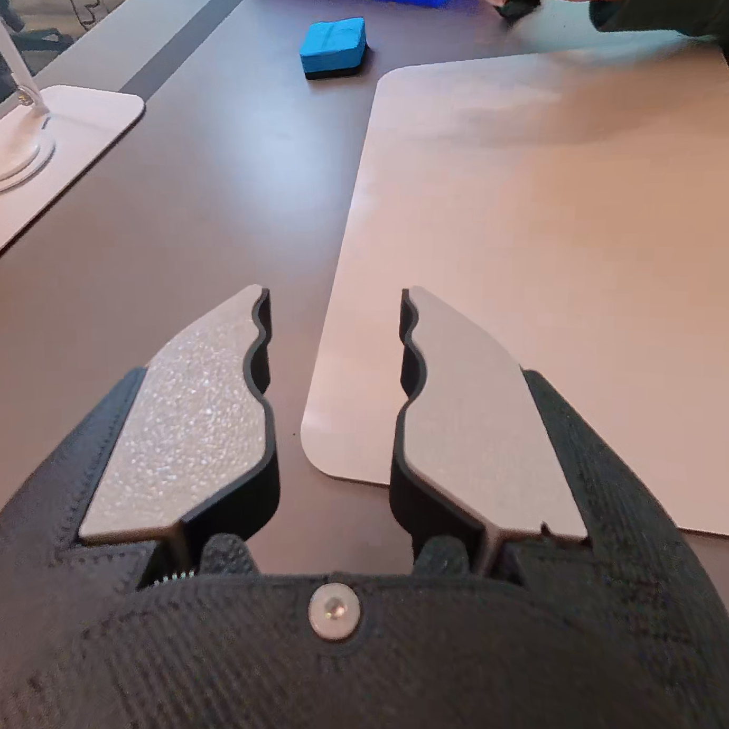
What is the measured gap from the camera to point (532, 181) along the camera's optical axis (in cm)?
25.5

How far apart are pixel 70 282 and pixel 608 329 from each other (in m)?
0.328

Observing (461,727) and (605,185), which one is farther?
(605,185)

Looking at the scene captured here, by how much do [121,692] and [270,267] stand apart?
0.235 metres

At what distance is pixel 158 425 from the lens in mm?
78

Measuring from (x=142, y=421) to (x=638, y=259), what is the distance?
241mm

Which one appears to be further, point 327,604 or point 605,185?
point 605,185

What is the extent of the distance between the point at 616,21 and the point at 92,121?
425 millimetres

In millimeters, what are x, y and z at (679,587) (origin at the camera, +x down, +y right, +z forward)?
(28, 41, 63)

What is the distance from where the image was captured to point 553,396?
0.297 ft

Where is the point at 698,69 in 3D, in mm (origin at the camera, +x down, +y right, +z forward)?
(-196, 217, 275)

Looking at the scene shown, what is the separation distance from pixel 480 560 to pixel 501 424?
24 millimetres

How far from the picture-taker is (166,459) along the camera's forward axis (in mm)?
72

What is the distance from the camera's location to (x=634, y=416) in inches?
7.57

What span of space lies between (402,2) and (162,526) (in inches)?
19.08

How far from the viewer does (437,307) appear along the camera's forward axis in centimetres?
11.5

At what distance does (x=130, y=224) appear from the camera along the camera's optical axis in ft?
0.962

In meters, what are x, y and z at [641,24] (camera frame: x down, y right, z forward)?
(-0.215, 0.172, 0.257)

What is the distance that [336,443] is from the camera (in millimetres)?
204

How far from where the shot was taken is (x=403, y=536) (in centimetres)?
18.5
